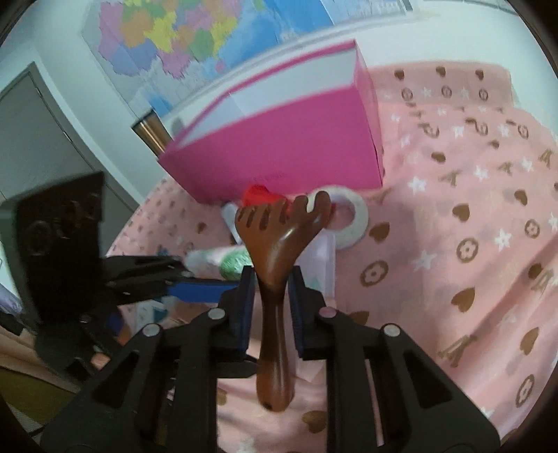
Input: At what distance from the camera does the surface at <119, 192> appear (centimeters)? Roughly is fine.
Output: I'd say 117 cm.
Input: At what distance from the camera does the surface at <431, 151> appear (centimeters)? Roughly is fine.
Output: I'd say 17 cm.
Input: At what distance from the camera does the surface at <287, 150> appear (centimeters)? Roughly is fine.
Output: I'd say 19 cm.
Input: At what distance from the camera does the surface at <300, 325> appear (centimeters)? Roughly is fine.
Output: I'd say 7 cm.
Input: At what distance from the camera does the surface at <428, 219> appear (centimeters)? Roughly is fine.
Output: I'd say 14 cm.
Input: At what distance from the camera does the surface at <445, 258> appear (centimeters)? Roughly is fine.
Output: I'd say 11 cm.
